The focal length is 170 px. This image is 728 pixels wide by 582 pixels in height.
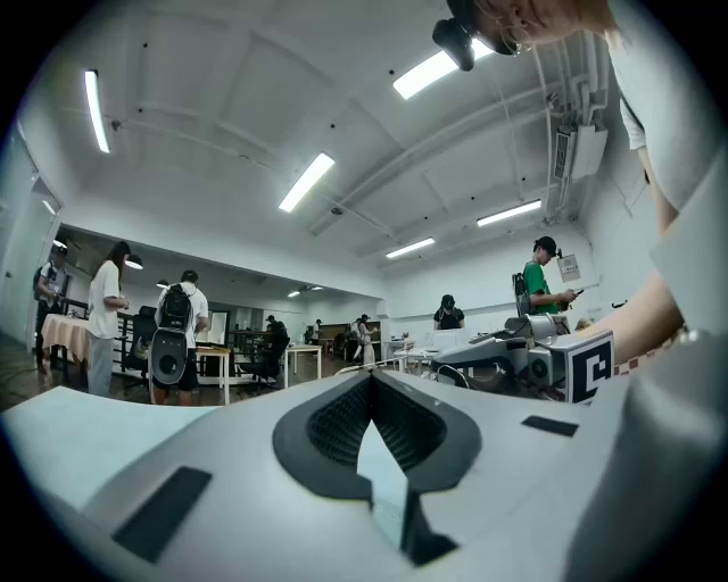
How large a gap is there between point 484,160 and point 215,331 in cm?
454.7

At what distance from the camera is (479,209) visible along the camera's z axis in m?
2.968

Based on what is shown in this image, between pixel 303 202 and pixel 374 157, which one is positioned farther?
pixel 303 202

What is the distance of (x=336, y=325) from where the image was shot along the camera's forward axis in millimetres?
5958

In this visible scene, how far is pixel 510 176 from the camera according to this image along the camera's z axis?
7.336ft

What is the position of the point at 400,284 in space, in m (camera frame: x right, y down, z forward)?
(1.066, -0.075, 5.281)

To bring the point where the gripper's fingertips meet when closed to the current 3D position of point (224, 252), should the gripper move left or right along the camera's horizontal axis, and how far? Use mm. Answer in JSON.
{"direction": "left", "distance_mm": 2572}

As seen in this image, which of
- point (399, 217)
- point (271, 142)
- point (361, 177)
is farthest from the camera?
point (399, 217)

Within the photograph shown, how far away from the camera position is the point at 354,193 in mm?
2863

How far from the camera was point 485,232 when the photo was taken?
3581 mm

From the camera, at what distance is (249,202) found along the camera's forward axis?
296.4 centimetres

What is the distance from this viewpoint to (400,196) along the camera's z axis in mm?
3092

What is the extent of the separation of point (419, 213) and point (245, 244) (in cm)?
364.5

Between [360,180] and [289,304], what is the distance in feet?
15.605

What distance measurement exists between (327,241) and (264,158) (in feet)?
7.949

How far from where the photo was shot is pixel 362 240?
4551 mm

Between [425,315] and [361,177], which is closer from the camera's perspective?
[361,177]

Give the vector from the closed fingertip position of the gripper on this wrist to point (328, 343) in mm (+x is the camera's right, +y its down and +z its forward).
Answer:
(-1380, 1975, 5773)

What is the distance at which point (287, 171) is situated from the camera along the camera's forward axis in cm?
250.1

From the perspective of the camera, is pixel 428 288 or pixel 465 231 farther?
pixel 428 288

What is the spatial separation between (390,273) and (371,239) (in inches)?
60.76

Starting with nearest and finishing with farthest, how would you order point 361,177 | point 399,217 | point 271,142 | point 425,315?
point 271,142 → point 361,177 → point 399,217 → point 425,315

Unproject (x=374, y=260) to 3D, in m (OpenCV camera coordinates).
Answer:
(0.262, -0.851, 5.497)

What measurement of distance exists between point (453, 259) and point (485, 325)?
1.885m

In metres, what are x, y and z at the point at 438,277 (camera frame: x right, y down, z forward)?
(1.975, -0.254, 4.527)

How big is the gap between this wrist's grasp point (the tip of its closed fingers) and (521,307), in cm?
174.2

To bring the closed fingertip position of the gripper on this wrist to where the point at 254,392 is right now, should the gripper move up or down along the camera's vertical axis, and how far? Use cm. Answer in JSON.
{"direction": "down", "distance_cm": 152.0}
